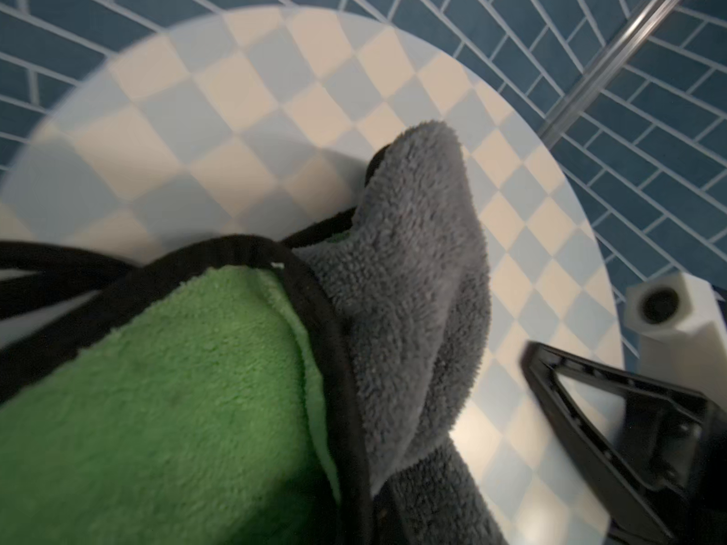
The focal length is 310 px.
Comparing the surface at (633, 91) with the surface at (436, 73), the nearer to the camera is the surface at (436, 73).
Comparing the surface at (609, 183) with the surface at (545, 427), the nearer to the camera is the surface at (545, 427).
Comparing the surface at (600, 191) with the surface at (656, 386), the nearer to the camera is the surface at (656, 386).
